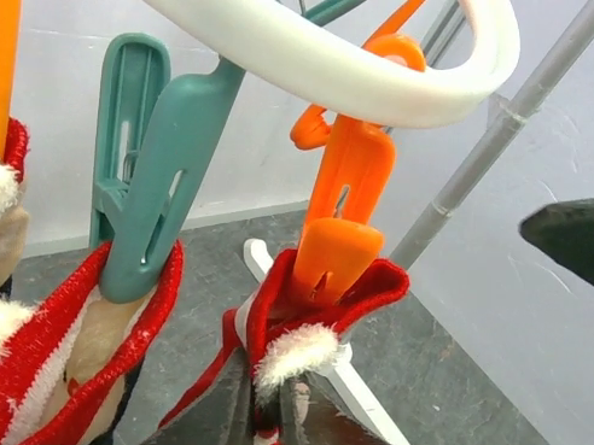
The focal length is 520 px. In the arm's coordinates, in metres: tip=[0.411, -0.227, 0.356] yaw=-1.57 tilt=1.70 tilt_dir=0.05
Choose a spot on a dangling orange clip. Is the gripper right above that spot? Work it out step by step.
Dangling orange clip: at (341, 241)
Where the gripper would land: (265, 356)
Error right in the image ≈ 0.000 m
Error up in the image ≈ -0.002 m
Image right, in the arm's axes = (cos(yaw), sin(yaw)) = (cos(-1.57), sin(-1.57)) = (0.001, -1.000)
Image up, in the arm's axes = (-sin(yaw), cos(yaw)) = (1.000, 0.001)
Move = error right * image right + error up * image up = 0.000 * (0.001, -1.000) + (-0.002) * (1.000, 0.001) = (-0.002, 0.000) m
Target = tip + move = (0.411, -0.227) + (-0.002, 0.000) = (0.409, -0.227) m
Distance to move = sqrt((-0.002)^2 + 0.000^2) = 0.002 m
Lined up (within 0.02 m)? 0.002 < 0.02, so yes
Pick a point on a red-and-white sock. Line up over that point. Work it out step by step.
Red-and-white sock: at (287, 340)
Where the gripper would land: (265, 356)
Error right in the image ≈ -0.003 m
Error up in the image ≈ -0.013 m (measured in the arm's xy plane; from this camera angle, the point appears above the landing spot)
Image right, in the arm's axes = (cos(yaw), sin(yaw)) = (cos(-1.57), sin(-1.57)) = (0.001, -1.000)
Image up, in the arm's axes = (-sin(yaw), cos(yaw)) = (1.000, 0.001)
Move = error right * image right + error up * image up = -0.003 * (0.001, -1.000) + (-0.013) * (1.000, 0.001) = (-0.013, 0.003) m
Target = tip + move = (0.411, -0.227) + (-0.013, 0.003) = (0.398, -0.224) m
Distance to move = sqrt((-0.013)^2 + 0.003^2) = 0.013 m
Lined up before the move (within 0.02 m)? 0.013 < 0.02, so yes
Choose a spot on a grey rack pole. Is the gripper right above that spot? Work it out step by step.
Grey rack pole: at (423, 238)
Where the gripper would land: (265, 356)
Error right in the image ≈ 0.211 m
Error up in the image ≈ 0.305 m
Image right, in the arm's axes = (cos(yaw), sin(yaw)) = (cos(-1.57), sin(-1.57)) = (0.001, -1.000)
Image up, in the arm's axes = (-sin(yaw), cos(yaw)) = (1.000, 0.001)
Move = error right * image right + error up * image up = 0.211 * (0.001, -1.000) + 0.305 * (1.000, 0.001) = (0.305, -0.211) m
Target = tip + move = (0.411, -0.227) + (0.305, -0.211) = (0.716, -0.438) m
Distance to move = sqrt(0.305^2 + (-0.211)^2) = 0.371 m
Lined up (within 0.02 m)? 0.371 >= 0.02, so no
